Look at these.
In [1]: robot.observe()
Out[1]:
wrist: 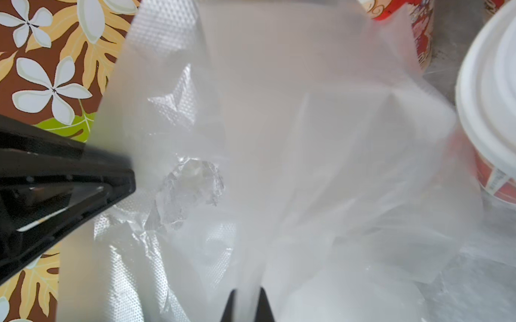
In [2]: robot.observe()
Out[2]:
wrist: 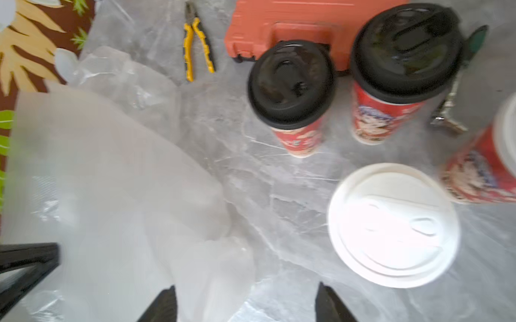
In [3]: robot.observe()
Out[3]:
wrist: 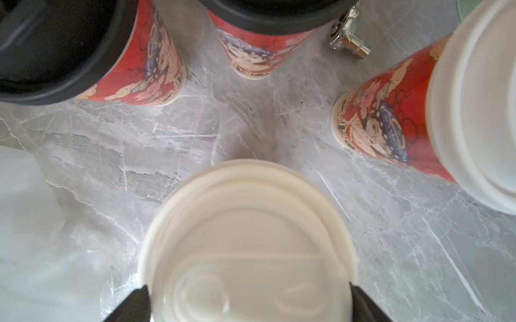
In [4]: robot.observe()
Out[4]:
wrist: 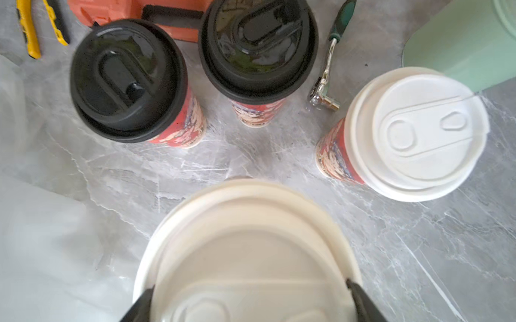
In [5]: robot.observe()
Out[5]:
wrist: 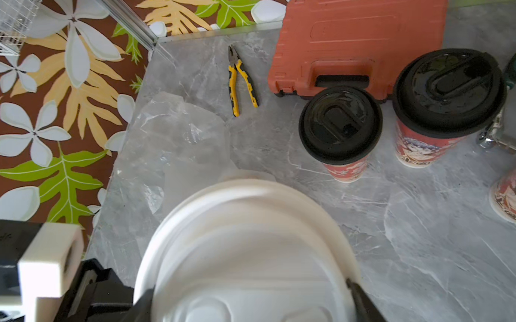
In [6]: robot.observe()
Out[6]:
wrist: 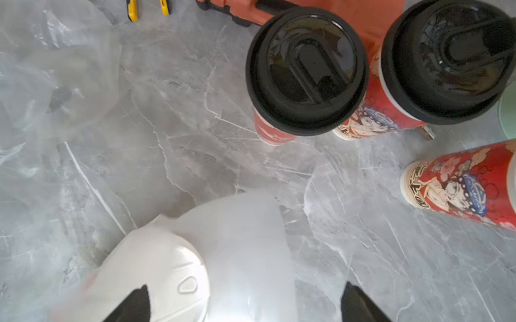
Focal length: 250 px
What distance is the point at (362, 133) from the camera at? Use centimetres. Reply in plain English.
Looks like 29.7cm.

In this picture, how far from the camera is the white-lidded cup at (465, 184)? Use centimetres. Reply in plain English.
24.9cm.

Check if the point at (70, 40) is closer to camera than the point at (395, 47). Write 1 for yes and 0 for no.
0

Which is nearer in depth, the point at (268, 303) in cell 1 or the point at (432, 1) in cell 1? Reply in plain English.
The point at (268, 303) in cell 1 sits closer.

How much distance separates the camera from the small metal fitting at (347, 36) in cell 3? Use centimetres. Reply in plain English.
Around 24.3cm.

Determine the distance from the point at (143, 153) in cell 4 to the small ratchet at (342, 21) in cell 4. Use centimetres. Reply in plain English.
Just about 32.3cm.

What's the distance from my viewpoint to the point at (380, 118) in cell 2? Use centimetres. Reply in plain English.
I'd estimate 28.2cm.

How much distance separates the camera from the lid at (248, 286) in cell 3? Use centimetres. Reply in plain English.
About 8.8cm from the camera.

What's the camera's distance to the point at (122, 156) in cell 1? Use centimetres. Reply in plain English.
That's 15.0cm.

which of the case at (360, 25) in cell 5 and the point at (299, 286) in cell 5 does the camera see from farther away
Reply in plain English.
It would be the case at (360, 25) in cell 5.

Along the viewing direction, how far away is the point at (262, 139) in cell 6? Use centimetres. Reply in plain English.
Its depth is about 33.9cm.

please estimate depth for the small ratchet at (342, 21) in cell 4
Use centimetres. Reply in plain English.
34.7cm from the camera.

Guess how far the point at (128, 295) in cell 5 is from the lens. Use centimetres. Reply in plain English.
Roughly 19.3cm from the viewpoint.

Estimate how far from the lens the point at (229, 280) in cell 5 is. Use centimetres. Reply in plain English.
8.2cm.

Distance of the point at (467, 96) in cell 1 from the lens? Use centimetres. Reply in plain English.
I'd estimate 11.9cm.

